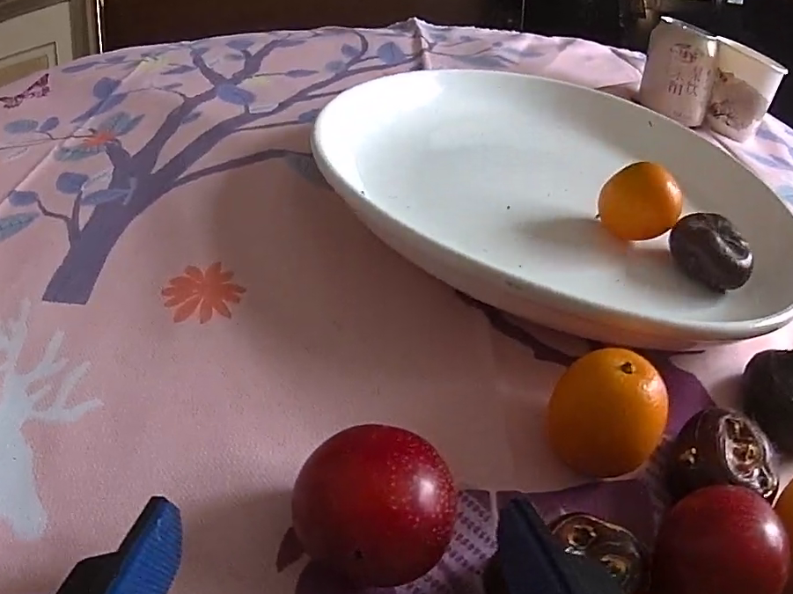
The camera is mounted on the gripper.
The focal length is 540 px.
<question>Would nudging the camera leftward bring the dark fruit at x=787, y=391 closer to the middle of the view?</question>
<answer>no</answer>
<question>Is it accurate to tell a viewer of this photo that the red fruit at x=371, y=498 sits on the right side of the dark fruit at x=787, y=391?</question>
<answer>no</answer>
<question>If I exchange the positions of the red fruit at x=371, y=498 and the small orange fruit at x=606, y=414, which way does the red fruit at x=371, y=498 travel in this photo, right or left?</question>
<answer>right</answer>
